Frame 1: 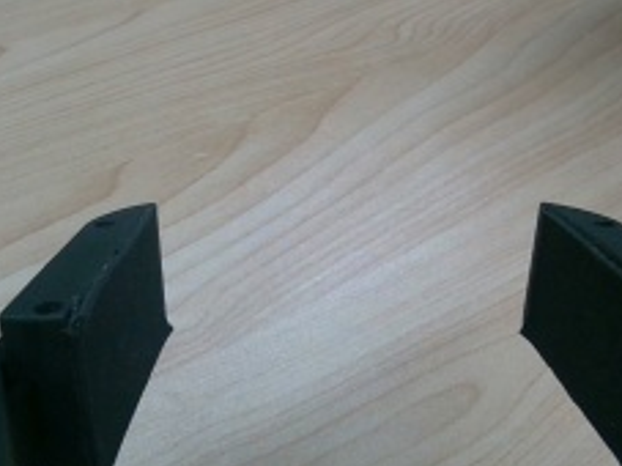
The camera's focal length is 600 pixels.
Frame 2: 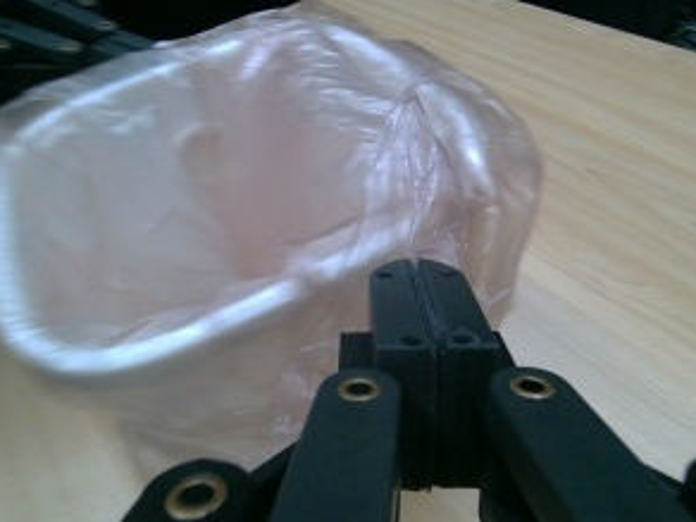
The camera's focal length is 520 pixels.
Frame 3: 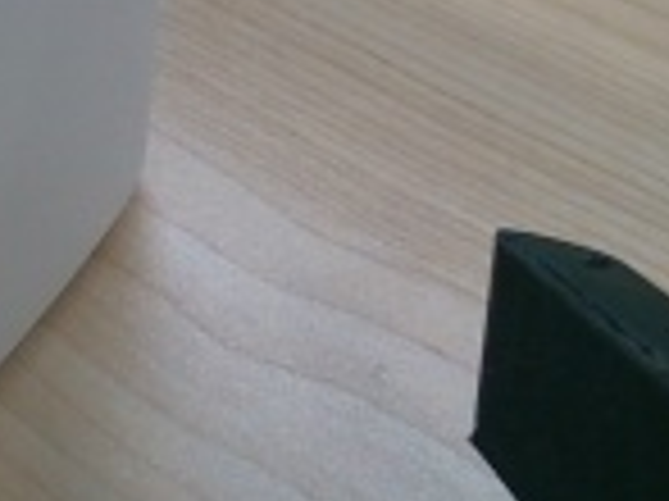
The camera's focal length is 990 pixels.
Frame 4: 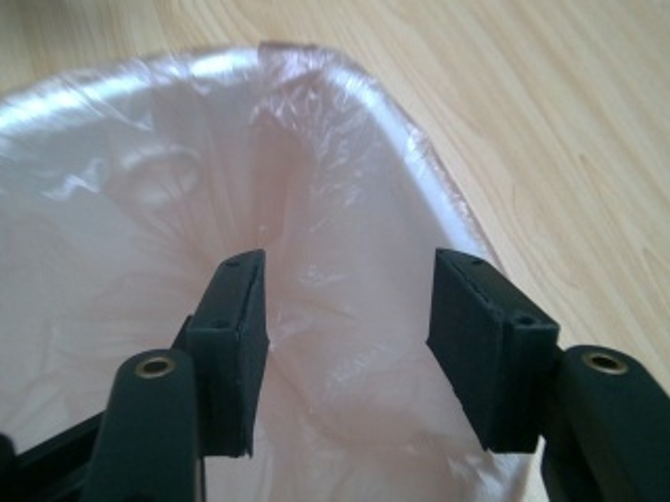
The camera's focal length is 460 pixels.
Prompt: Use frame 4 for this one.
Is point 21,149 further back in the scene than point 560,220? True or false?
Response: False

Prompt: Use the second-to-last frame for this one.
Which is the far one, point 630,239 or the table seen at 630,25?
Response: From the camera's viewpoint, the farther of point 630,239 and the table seen at 630,25 is the table seen at 630,25.

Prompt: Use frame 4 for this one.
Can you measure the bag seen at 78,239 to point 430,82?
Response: The Euclidean distance from the bag seen at 78,239 to point 430,82 measures 284 millimetres.

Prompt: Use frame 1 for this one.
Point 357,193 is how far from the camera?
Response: The distance from the camera to point 357,193 comes out to 213 millimetres.

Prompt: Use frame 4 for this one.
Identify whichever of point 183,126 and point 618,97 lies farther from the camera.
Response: Of point 183,126 and point 618,97, the one with the larger depth is point 618,97.

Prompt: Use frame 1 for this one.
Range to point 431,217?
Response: Point 431,217 appears at a camera distance of 209 millimetres.

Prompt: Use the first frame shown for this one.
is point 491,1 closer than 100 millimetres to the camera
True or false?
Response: False

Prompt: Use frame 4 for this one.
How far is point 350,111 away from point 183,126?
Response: The direct distance between point 350,111 and point 183,126 works out to 45 millimetres.

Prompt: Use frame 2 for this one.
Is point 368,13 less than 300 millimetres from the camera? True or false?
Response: False

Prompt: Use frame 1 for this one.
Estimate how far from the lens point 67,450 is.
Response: The depth of point 67,450 is 76 millimetres.

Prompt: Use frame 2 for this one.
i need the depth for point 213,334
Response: The depth of point 213,334 is 132 millimetres.

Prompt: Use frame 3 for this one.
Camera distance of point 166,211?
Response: The camera sees point 166,211 at a depth of 171 millimetres.

